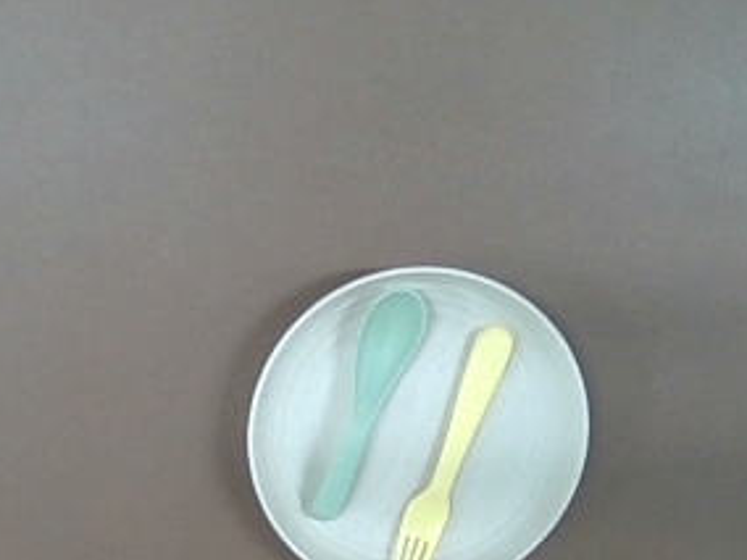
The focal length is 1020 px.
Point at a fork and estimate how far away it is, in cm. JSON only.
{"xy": [427, 513], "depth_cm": 62.2}
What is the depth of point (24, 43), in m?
0.56
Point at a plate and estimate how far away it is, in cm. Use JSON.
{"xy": [522, 474], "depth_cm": 61.9}
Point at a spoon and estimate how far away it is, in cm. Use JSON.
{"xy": [393, 329], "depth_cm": 59.3}
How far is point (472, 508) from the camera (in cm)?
62.5
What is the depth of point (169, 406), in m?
0.61
